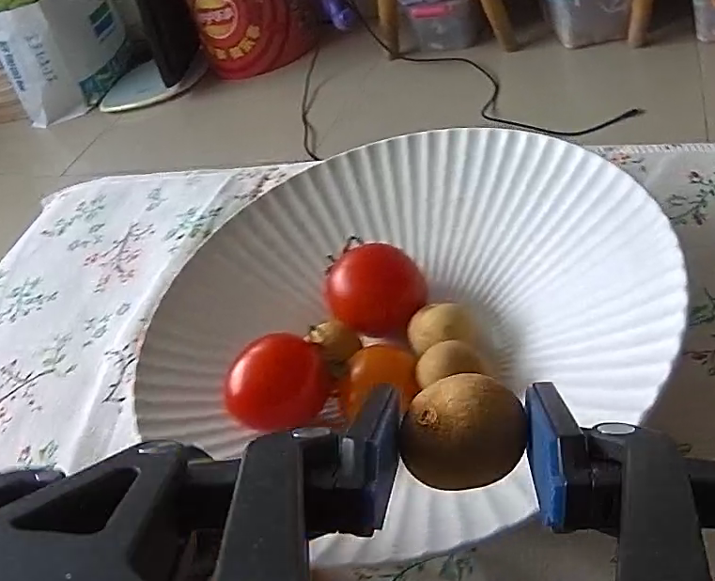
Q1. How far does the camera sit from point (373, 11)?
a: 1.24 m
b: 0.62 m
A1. a

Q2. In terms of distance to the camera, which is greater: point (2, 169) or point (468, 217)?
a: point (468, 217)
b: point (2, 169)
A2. b

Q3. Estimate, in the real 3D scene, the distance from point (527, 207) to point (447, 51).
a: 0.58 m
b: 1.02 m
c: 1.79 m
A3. b

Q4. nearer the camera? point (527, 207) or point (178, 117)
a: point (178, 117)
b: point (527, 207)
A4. b

